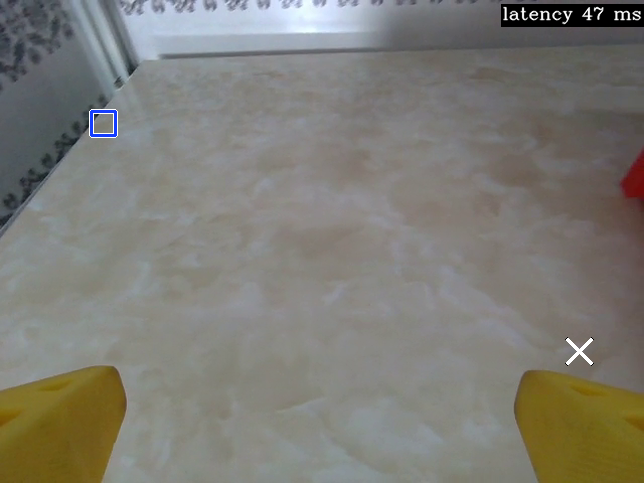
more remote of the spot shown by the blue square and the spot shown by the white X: The spot shown by the blue square
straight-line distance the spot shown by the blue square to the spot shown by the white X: 15.6 inches
